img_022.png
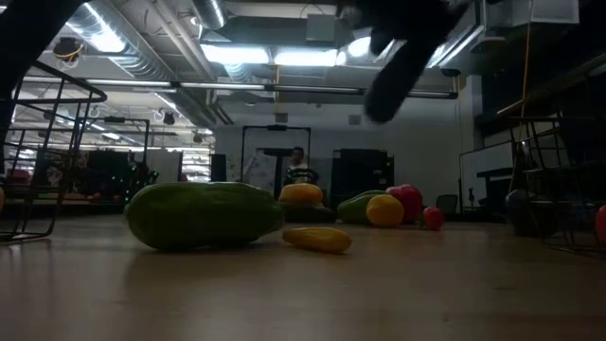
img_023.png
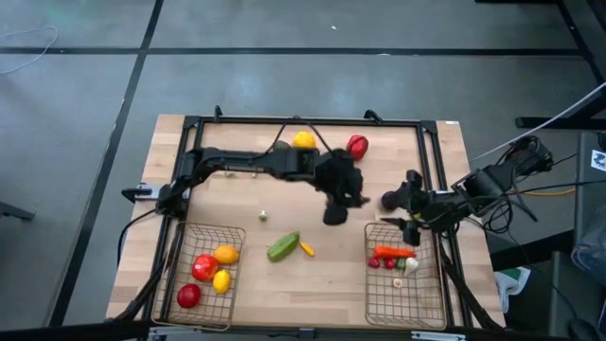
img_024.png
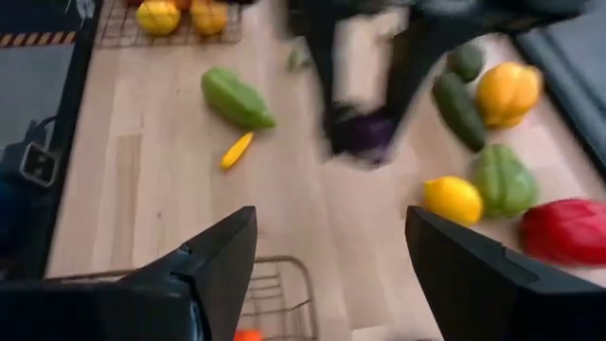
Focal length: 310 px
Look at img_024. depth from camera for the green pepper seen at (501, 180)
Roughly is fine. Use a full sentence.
The green pepper seen at (501, 180) appears at a camera distance of 0.37 m.
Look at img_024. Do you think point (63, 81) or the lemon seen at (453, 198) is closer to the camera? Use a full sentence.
Between point (63, 81) and the lemon seen at (453, 198), the one that comes first in depth is the lemon seen at (453, 198).
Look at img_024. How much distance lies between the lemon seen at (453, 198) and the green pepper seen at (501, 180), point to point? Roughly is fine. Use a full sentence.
The estimated distance from the green pepper seen at (501, 180) to the lemon seen at (453, 198) is 0.06 m.
